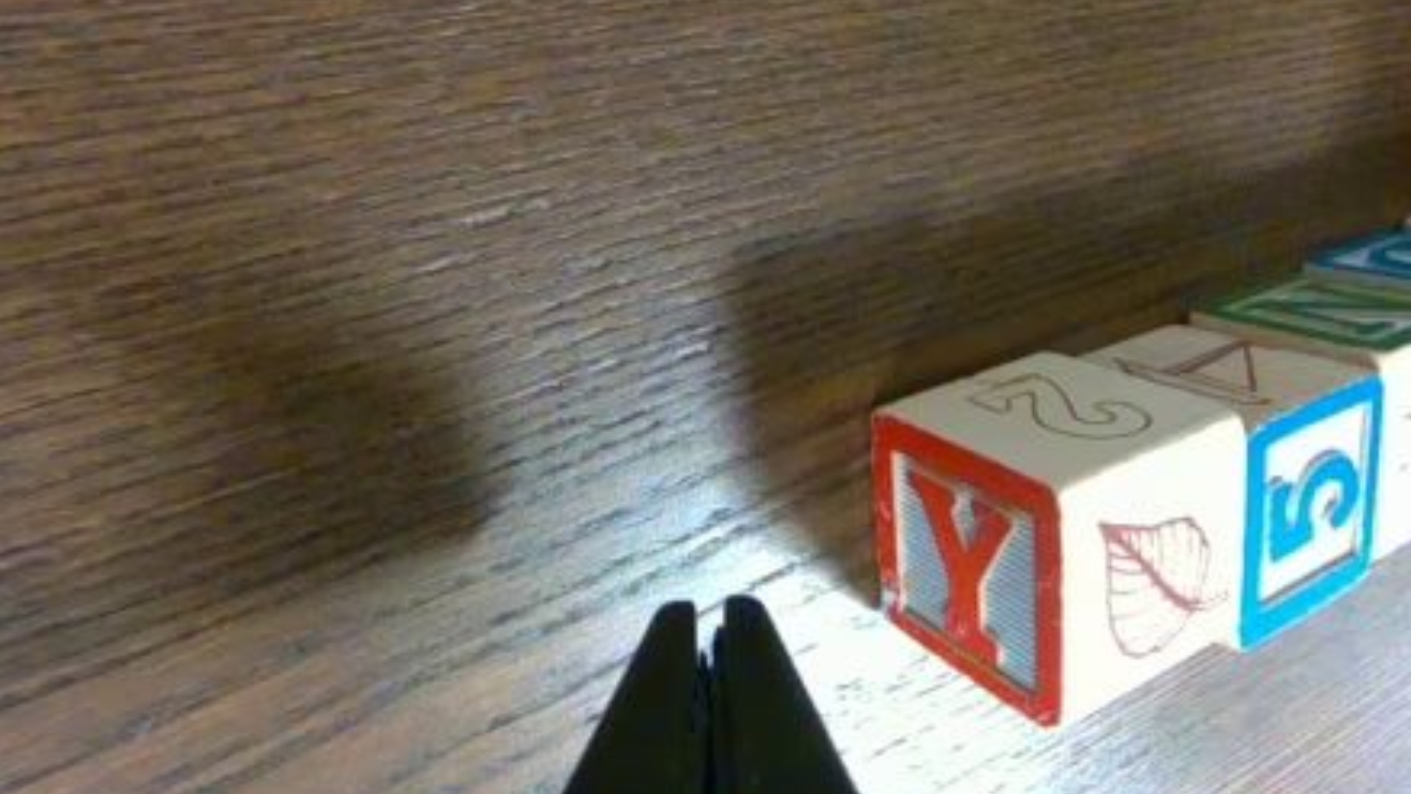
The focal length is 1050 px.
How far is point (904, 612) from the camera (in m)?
0.130
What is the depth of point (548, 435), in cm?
10.7
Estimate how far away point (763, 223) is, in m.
0.117
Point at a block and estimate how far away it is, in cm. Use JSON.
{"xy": [1055, 470], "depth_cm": 10.8}
